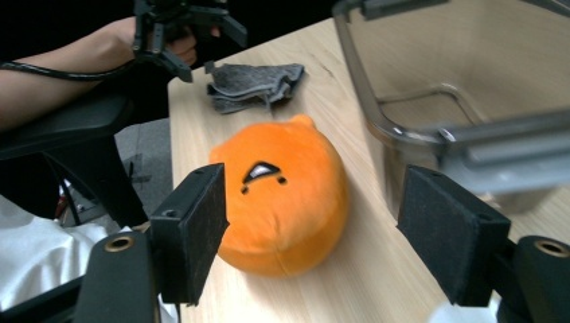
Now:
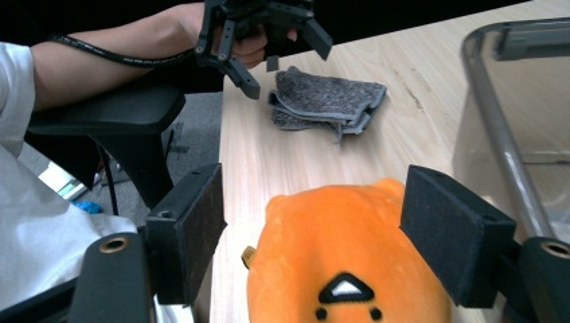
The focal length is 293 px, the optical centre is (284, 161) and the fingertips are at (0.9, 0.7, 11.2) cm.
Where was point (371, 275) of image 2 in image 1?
[279, 160]
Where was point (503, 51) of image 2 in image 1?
[366, 13]
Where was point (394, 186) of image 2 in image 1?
[303, 118]
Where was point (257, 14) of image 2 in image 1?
[181, 16]
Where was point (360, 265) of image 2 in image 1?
[271, 156]
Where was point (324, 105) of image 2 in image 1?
[251, 82]
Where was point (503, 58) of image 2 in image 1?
[368, 18]
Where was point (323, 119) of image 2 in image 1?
[252, 94]
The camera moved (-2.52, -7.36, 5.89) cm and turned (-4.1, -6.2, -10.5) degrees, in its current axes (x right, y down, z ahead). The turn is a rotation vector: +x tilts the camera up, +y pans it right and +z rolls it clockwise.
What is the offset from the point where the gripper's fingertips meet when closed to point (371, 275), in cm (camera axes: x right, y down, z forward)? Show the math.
Same point in image 1: (279, 160)
Lens distortion: small
Without the rotation = (279, 160) rotated by (4.1, 6.2, 10.5) degrees = (313, 141)
Shift in y = 141 − 275 = -134 px
Pixels from centre = 141 − 161 = -20 px
Depth = (focal length × move down − pixels from centre × move ahead) / shift = (293 × (-7.36) − (-20) × 5.89) / (-134) = (-2156.48 − (-117.8)) / (-134) = -2038.68 / (-134) = 15.2 cm
Right of the camera = (x − centre x) × depth / focal length = (371 − 284) × 15.2 / 293 = 4.5 cm
Down from the camera = (y − centre y) × depth / focal length = (275 − 161) × 15.2 / 293 = 5.9 cm
Offset = (right, down, depth) − fingertips = (4.5, 5.9, 15.2) − (0.9, 0.7, 11.2) = (3.6, 5.2, 4.0) cm
Between the fingers? no
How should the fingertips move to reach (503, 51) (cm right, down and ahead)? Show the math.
Same point in image 1: (366, 13)
Lens distortion: small
Without the rotation = (366, 13) rotated by (4.1, 6.2, 10.5) degrees = (436, 1)
Shift in x = 436 − 503 = -67 px
Pixels from centre = 436 − 284 = 152 px
Depth = (focal length × move right − pixels from centre × move ahead) / shift = (293 × (-2.52) − 152 × 5.89) / (-67) = (-738.36 − 895.28) / (-67) = -1633.64 / (-67) = 24.4 cm
Right of the camera ≈ 18.4 cm
Down from the camera ≈ -9.2 cm
Offset = (right, down, depth) − fingertips = (18.4, -9.2, 24.4) − (0.9, 0.7, 11.2) = (17.5, -9.9, 13.2) cm
Between the fingers? no
